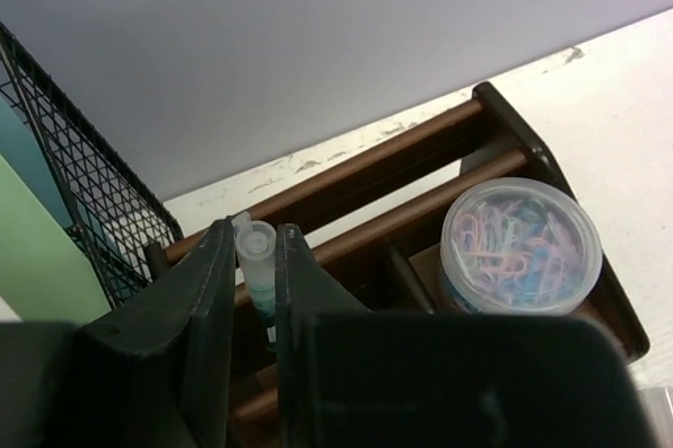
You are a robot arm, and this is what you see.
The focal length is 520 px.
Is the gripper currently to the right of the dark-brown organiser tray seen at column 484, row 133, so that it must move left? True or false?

False

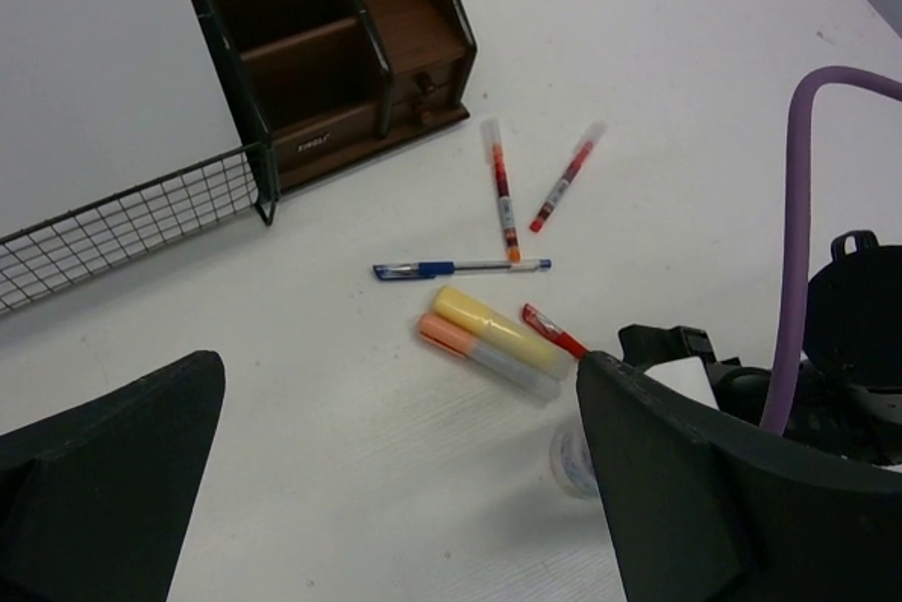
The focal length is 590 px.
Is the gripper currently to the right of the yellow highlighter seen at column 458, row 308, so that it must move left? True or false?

False

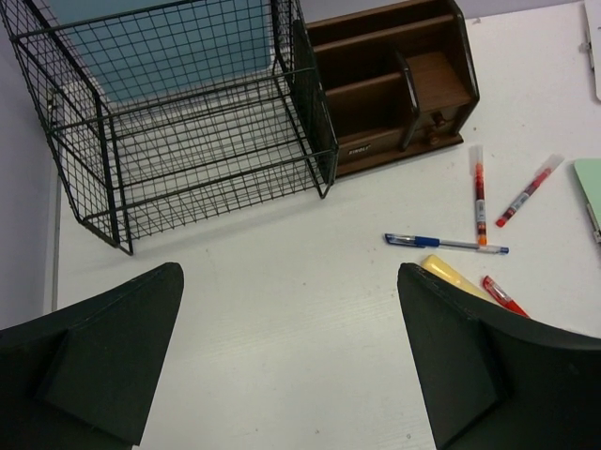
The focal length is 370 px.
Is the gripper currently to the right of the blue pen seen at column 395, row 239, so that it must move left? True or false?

False

